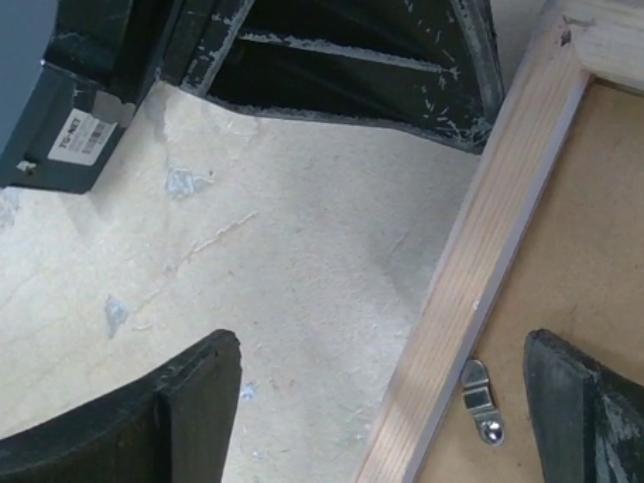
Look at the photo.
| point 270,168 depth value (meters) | 0.221 |
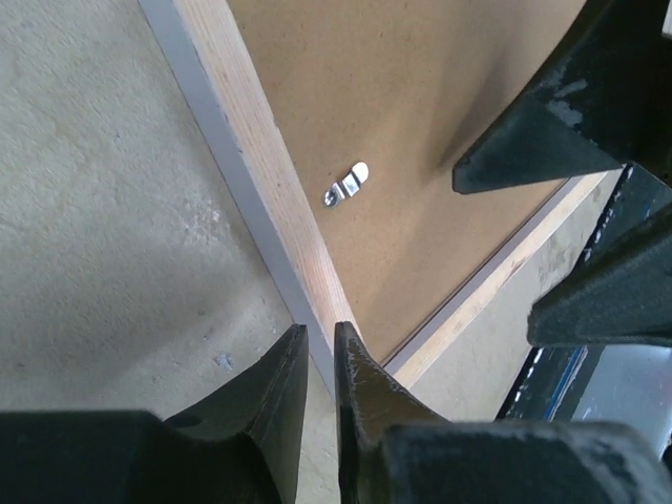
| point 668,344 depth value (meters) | 0.114 |
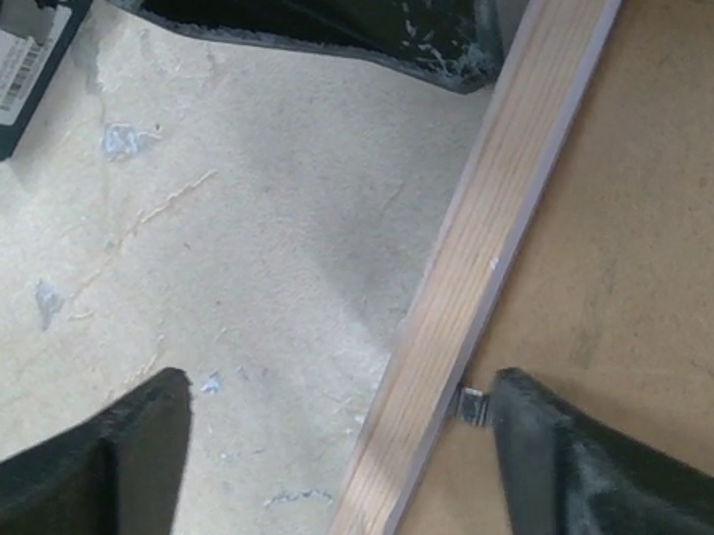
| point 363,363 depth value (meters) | 0.186 |
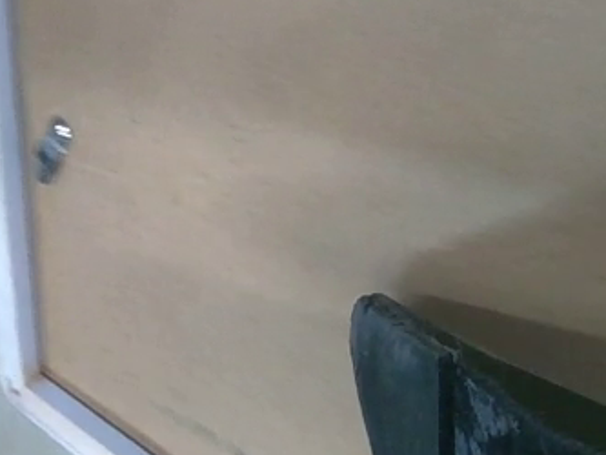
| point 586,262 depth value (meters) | 0.140 |
